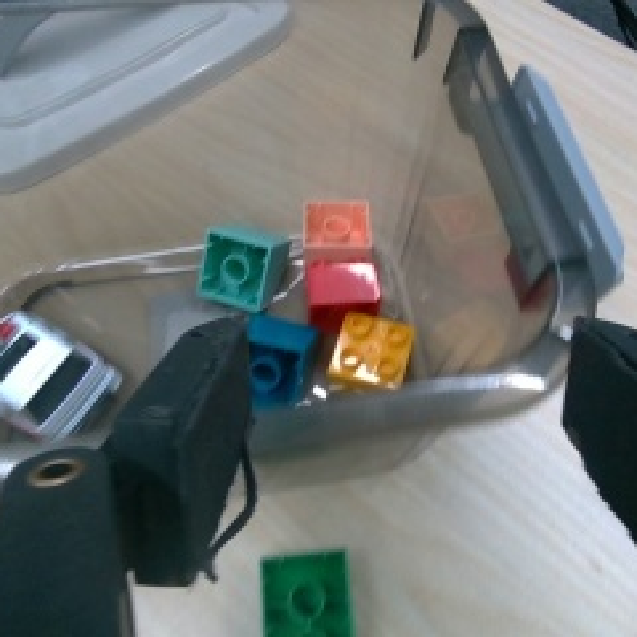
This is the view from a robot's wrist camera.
Relative to the teal block @ x=245, y=253, where is the green block @ x=309, y=611 along the camera's left/right, up/down and forward/back axes? 1.3 inches right, 5.2 inches down, 2.4 inches back
Is the teal block @ x=245, y=253 thinner than 1.8 inches in width? Yes or no? Yes
Horizontally in the photo, is the path from the red block @ x=343, y=285 to the teal block @ x=245, y=253 to the right or to the left? Left
Looking from the green block @ x=309, y=611 in the image, is the red block @ x=343, y=285 up or down? Up
